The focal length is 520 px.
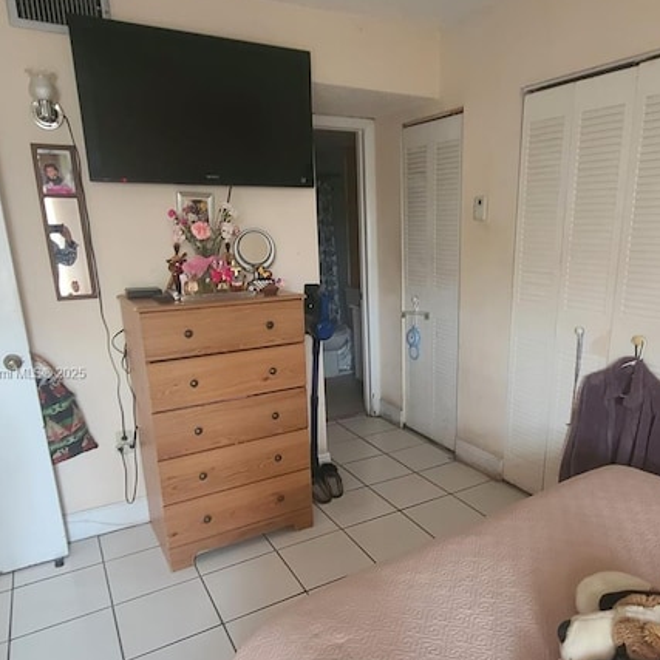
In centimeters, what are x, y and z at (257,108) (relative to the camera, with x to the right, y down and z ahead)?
(-32, -101, 256)

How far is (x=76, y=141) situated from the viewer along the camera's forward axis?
2.39m

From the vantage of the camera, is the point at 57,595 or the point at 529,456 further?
the point at 529,456

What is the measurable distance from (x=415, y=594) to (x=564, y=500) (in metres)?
0.65

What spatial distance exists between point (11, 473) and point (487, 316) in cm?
238

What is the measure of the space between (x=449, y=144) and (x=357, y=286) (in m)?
1.57

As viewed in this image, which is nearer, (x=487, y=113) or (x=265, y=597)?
(x=265, y=597)

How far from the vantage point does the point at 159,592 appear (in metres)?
2.14

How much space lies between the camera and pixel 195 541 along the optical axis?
2269 mm

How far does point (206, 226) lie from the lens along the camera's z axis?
237 cm

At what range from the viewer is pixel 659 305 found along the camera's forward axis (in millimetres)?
1966

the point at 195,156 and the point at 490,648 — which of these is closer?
the point at 490,648

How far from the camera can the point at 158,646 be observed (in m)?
1.84

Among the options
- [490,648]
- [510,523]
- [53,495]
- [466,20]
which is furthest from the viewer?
[466,20]

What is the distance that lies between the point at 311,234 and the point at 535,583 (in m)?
2.17

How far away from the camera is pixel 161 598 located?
2101 millimetres

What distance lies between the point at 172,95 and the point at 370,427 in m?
2.46

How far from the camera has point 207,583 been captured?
2.18 metres

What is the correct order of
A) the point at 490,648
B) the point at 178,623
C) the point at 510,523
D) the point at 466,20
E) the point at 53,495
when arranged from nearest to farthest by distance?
the point at 490,648
the point at 510,523
the point at 178,623
the point at 53,495
the point at 466,20

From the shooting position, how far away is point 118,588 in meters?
2.20

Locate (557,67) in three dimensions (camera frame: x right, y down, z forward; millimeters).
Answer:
(1016, -1158, 2324)

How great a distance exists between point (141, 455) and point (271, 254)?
1.20m

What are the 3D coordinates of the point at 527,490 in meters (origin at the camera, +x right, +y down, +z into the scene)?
(1.09, 0.88, 2.69)
